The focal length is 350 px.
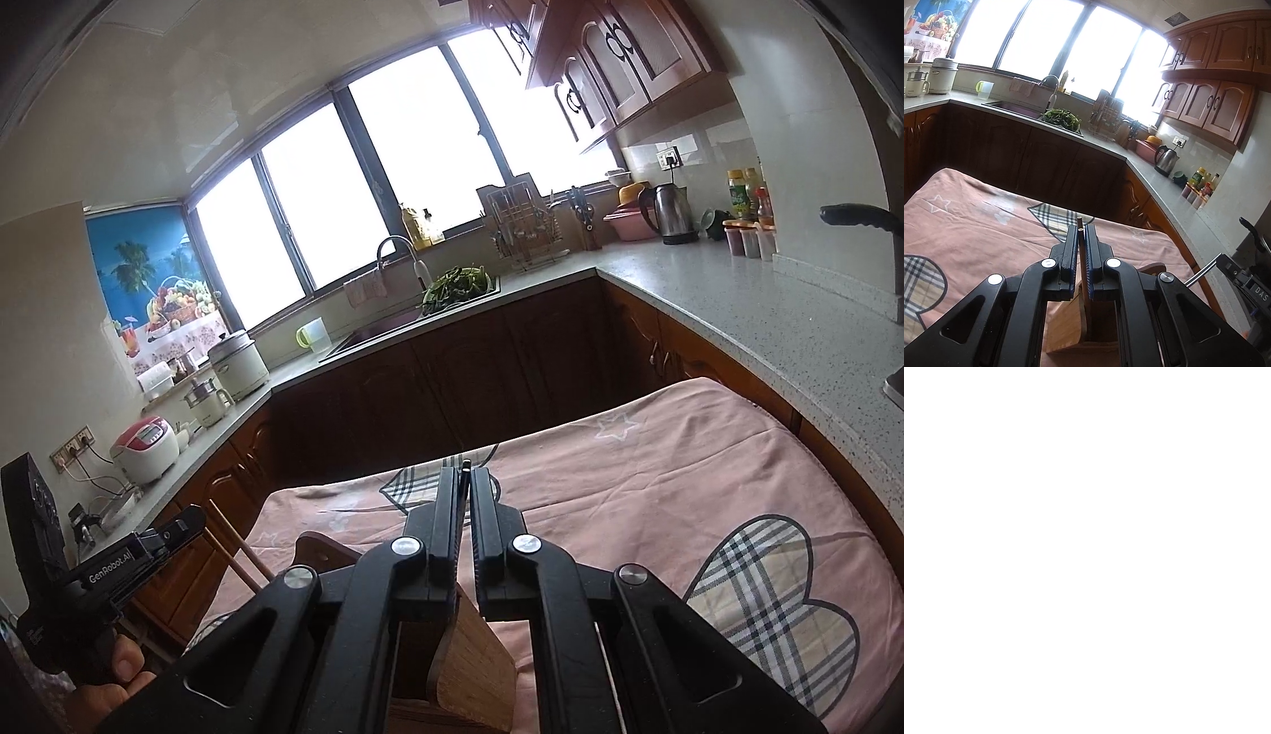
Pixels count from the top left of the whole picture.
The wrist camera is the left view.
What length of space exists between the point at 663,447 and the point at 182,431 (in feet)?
5.29

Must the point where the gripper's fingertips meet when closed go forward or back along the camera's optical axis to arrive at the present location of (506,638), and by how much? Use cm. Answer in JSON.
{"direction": "forward", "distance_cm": 10.3}

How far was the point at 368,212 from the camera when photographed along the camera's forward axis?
1.74 m

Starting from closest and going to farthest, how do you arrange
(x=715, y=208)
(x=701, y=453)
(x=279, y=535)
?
(x=701, y=453), (x=279, y=535), (x=715, y=208)

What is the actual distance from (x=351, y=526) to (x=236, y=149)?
7.916 ft

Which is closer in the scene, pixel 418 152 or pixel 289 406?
pixel 289 406

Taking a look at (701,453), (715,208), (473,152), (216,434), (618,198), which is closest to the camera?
(701,453)

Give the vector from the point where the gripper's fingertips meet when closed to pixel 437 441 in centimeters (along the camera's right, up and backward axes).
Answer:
(-9.2, -18.4, -130.3)

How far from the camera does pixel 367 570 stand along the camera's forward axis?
0.07 metres

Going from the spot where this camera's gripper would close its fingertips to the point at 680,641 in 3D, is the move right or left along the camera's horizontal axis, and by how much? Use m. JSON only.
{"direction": "right", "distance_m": 0.044}

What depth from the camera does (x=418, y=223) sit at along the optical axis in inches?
62.23

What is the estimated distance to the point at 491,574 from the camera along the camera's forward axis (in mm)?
73

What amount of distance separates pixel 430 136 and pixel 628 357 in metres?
1.53

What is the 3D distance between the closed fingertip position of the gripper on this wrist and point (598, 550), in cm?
22.6

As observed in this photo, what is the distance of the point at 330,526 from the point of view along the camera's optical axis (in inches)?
17.95

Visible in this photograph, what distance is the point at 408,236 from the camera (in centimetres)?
162.4

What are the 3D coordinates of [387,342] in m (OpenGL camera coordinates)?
(-0.263, 0.163, -1.255)

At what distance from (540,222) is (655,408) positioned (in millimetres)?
1192

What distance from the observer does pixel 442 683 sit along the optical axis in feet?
0.37

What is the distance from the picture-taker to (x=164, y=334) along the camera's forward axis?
4.769 feet

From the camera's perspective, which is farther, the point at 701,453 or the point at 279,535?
the point at 279,535

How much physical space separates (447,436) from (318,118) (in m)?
1.96

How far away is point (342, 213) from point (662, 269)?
1.71m

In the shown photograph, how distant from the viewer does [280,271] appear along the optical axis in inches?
75.50

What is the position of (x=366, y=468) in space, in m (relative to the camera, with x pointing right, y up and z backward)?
(-0.427, -0.369, -1.530)

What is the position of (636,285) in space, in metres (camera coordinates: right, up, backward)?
(0.426, 0.244, -0.736)

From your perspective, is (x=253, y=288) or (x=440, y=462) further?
(x=253, y=288)
